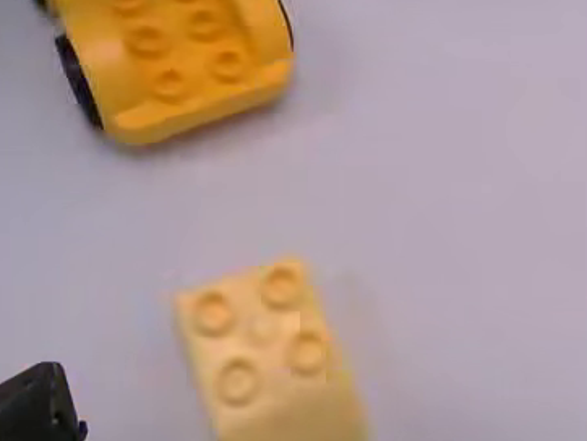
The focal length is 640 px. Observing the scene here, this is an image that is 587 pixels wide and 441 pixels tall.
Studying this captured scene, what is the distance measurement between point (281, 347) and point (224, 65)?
7.9 centimetres

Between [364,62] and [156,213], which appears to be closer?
[156,213]

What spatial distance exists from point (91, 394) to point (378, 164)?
0.098 metres

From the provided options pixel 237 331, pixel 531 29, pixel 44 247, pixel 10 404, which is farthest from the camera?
pixel 531 29

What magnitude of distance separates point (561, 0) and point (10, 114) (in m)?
0.195

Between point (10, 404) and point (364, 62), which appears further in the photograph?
point (364, 62)

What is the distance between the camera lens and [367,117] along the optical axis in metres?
0.200

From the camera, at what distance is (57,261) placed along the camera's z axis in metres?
0.174

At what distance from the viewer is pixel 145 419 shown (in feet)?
0.525

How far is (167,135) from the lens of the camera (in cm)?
17.9

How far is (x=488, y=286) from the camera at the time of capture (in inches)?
7.05

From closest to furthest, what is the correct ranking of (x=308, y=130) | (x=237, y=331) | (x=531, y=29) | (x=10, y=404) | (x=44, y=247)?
(x=10, y=404)
(x=237, y=331)
(x=44, y=247)
(x=308, y=130)
(x=531, y=29)

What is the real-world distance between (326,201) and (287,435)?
68 millimetres

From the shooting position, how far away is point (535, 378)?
0.555 ft

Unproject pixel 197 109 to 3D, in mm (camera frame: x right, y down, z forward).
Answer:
(-25, -30, 173)

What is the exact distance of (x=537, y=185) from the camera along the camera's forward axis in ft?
0.637

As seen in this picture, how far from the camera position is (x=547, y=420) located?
0.541 ft

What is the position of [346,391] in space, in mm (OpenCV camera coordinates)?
(12, 38, 147)

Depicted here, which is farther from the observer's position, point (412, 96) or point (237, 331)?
point (412, 96)

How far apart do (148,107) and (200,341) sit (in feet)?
0.208

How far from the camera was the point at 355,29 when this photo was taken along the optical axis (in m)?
0.214

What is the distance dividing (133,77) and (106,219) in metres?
0.040

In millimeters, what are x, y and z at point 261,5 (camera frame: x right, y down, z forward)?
(-9, -60, 175)
